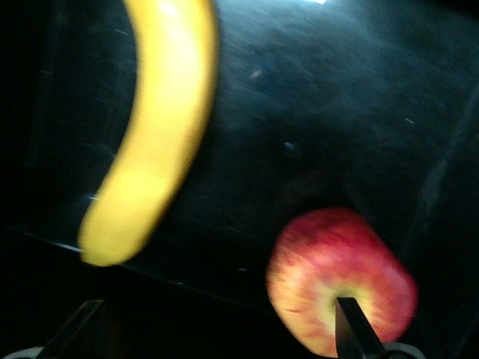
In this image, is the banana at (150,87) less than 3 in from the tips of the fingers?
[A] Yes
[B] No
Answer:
B
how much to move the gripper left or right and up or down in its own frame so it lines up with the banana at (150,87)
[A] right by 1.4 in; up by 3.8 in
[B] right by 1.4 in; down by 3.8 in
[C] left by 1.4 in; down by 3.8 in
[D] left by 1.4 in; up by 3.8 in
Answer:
D
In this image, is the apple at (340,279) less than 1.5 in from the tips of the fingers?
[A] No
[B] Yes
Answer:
A
